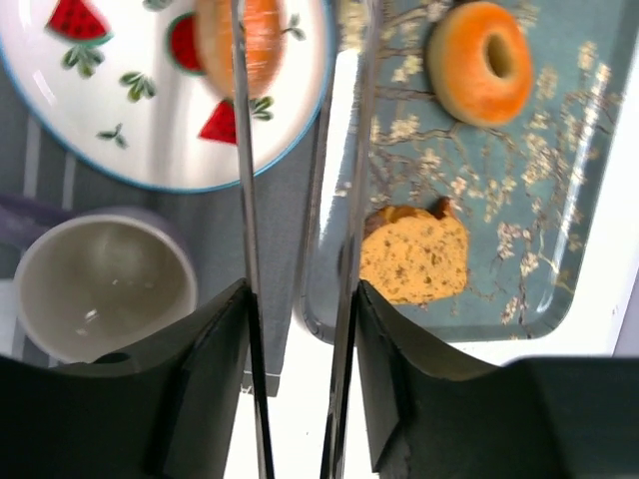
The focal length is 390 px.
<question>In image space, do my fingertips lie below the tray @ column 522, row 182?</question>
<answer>Yes.</answer>
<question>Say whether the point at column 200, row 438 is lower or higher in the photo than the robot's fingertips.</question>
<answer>In the photo, the point at column 200, row 438 appears lower than the robot's fingertips.</answer>
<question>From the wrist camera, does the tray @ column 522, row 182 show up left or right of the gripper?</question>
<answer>Looks like right.</answer>
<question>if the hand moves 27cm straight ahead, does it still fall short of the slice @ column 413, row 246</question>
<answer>no</answer>
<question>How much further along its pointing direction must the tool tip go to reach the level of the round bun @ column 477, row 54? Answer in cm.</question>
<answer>About 21.8cm along the axis.</answer>
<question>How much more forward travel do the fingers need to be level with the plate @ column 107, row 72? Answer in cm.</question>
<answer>16.6cm along the approach axis.</answer>
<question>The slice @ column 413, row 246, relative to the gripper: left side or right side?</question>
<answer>Right, that's it.</answer>
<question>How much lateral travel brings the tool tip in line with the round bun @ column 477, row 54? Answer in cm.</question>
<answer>My estimate is 12.5cm right.</answer>
